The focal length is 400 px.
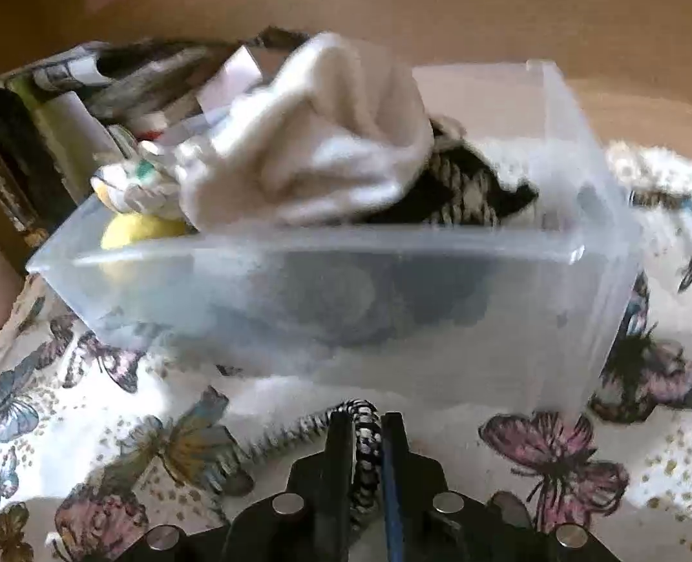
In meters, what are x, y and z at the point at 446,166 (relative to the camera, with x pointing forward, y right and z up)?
(0.140, 0.036, 0.043)

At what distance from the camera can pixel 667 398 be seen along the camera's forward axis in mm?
108

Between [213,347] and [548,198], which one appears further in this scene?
[548,198]

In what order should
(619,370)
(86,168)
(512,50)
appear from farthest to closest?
(86,168) > (512,50) > (619,370)

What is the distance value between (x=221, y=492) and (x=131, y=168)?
0.14 m

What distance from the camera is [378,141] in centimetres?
10.6

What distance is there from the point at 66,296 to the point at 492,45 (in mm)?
333

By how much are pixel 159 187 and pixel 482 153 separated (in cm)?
18.3

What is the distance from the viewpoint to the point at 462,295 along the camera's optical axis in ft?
0.29

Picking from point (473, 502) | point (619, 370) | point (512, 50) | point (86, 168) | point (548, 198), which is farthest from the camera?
point (86, 168)

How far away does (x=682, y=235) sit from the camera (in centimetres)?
15.4

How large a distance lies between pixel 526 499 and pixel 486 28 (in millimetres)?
308

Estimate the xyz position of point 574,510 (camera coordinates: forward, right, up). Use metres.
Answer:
(0.092, 0.070, -0.068)

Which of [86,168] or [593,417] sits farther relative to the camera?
[86,168]

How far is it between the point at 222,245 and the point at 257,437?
0.08 m

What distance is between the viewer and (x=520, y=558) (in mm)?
58

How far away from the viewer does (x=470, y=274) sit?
0.273 ft

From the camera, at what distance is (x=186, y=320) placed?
147mm

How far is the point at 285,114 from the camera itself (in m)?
0.10

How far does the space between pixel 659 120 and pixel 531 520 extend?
31.4 centimetres

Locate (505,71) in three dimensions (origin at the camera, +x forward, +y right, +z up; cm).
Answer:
(17.8, 8.1, 11.3)

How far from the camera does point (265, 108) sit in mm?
99

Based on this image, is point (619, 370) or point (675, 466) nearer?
point (675, 466)
